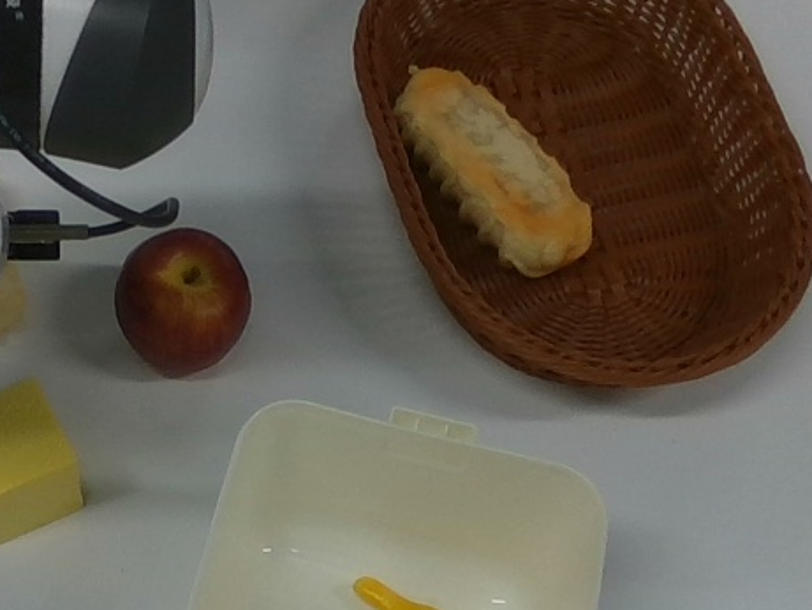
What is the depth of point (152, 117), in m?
0.63
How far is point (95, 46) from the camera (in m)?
0.61
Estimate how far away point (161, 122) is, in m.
0.64
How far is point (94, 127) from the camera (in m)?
0.63
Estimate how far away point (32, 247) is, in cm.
85.8
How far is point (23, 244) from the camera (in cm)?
85.8
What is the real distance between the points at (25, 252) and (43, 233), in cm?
1.7
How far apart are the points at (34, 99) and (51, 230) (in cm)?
23.1
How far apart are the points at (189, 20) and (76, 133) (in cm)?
6.3
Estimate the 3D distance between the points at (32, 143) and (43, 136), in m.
0.01
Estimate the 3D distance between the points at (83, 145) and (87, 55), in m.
0.04
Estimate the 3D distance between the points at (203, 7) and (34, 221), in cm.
24.6
